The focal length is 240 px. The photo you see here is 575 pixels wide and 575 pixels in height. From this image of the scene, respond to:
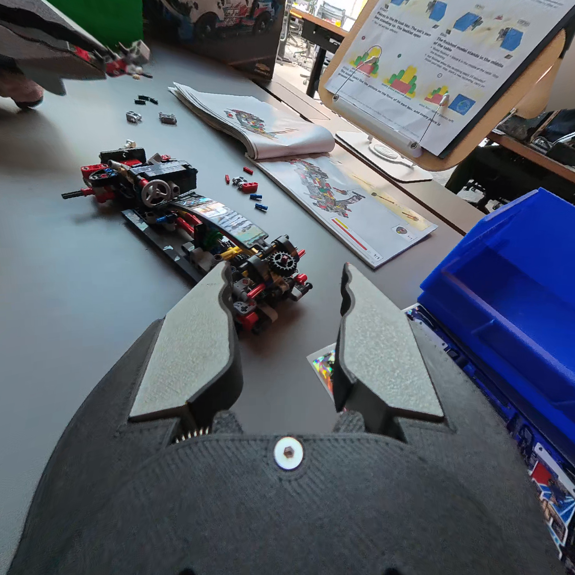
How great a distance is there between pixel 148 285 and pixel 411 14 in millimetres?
630

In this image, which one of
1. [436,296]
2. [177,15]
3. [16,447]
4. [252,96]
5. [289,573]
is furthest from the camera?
[177,15]

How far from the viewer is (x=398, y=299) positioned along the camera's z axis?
0.268 metres

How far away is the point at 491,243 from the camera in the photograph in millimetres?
405

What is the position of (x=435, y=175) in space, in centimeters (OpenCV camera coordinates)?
(157.6, -119.7, 256.8)

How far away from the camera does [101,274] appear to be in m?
0.188

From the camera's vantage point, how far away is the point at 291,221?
305 mm

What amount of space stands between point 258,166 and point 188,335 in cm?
34.8

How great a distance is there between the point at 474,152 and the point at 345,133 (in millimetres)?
1207

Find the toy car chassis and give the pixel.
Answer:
(186, 214)

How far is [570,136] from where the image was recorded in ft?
3.995

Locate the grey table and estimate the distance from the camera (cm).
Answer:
[62,280], 17.7 cm

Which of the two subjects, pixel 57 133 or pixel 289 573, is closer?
pixel 289 573

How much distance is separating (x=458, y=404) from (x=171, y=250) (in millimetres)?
215

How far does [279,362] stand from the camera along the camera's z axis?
0.183 metres

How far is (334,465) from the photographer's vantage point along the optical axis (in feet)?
0.157

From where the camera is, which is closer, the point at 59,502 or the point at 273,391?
the point at 59,502

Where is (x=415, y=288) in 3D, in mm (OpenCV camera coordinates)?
(153, 1, 289)

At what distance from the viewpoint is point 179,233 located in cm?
23.7

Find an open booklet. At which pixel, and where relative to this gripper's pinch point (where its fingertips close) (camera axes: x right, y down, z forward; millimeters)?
(342, 199), offset (85, -122, 220)
